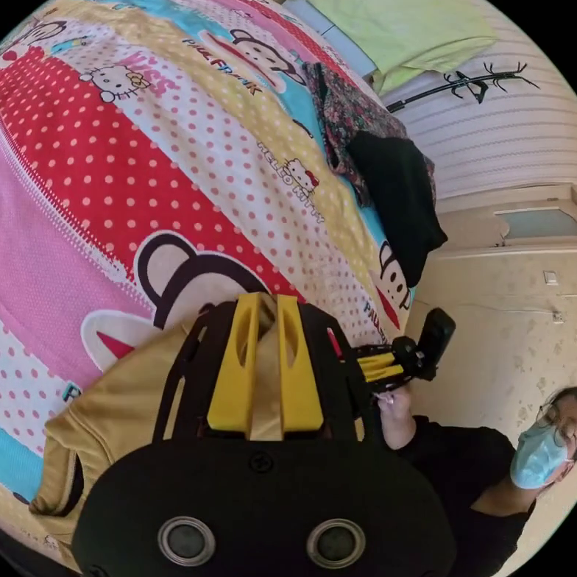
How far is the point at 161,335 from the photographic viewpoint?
0.159 metres

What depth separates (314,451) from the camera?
46 mm

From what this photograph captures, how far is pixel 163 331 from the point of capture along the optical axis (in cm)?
16.1

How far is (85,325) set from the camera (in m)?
0.116

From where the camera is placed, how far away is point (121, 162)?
13.3cm

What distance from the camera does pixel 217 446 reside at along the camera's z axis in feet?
0.148

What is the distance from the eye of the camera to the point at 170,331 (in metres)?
0.164
